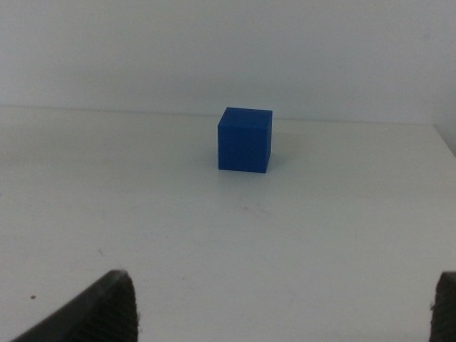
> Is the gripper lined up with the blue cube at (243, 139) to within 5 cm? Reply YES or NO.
NO
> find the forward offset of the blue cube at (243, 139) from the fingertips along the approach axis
36.9 cm
